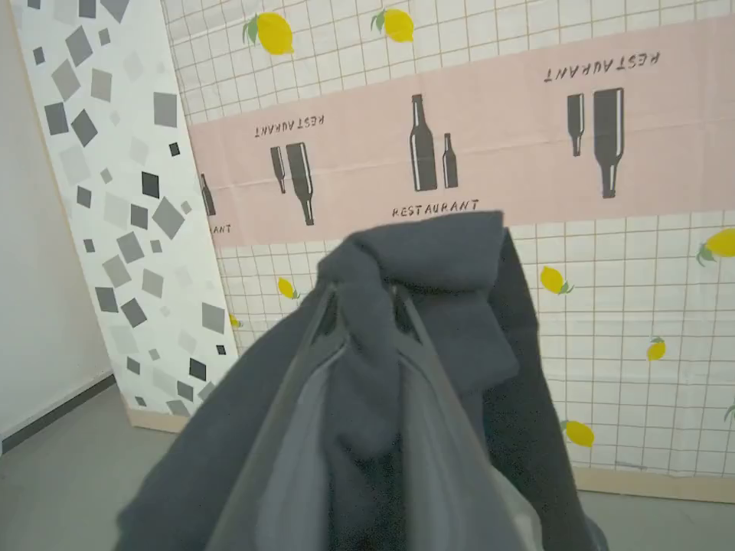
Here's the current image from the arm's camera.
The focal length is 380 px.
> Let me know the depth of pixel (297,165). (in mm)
821 millimeters
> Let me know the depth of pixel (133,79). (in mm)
859 millimeters
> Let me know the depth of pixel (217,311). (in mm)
1010 millimeters
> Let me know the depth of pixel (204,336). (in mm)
1052 millimeters
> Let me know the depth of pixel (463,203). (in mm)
730 millimeters
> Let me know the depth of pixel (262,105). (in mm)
799 millimeters
